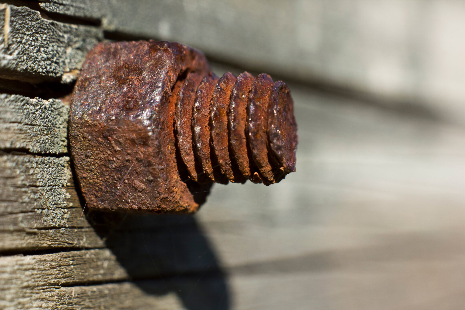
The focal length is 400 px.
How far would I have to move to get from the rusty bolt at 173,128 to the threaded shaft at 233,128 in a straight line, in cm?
~1.0 cm
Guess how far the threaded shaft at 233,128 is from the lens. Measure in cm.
~5.9 cm
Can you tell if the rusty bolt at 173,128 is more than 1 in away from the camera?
yes
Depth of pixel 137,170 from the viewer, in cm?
~6.1 cm
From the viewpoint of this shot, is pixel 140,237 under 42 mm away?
no
